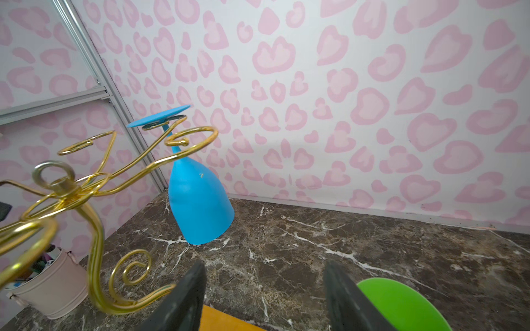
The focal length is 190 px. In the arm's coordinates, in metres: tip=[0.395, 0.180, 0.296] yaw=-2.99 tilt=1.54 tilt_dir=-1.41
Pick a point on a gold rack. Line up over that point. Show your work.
Gold rack: pixel (72, 192)
Spot straight below the gripper: below the image
Gap right in the image ≈ -0.143 m
Gap up in the image ≈ 0.059 m
Image right, in the arm's axes = (cos(yaw), sin(yaw)) = (cos(-2.99), sin(-2.99)) = (-0.989, -0.151)
Image up, in the arm's axes = (-sin(yaw), cos(yaw)) = (0.151, -0.989)
Move = gap right × image right + gap up × image up = -0.143 × (-0.989, -0.151) + 0.059 × (0.151, -0.989) = (0.150, -0.037) m
Target = tip + move = (0.395, 0.180) + (0.150, -0.037) = (0.545, 0.143) m
Length of the move = √(0.150² + (-0.037)²) = 0.154 m
Lined up before the move (within 0.02 m)? 0.154 ≥ 0.02, so no
